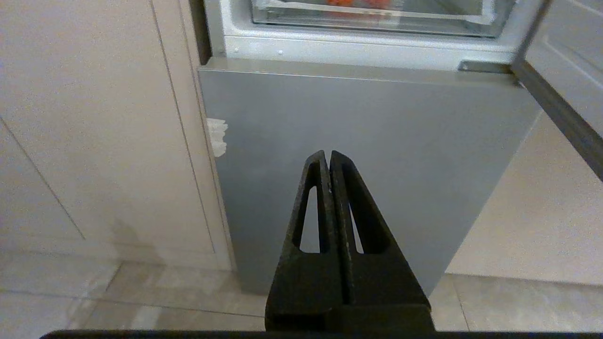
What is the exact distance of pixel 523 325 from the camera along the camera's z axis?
97.7 cm

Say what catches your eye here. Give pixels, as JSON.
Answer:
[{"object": "open fridge door", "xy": [566, 47]}]
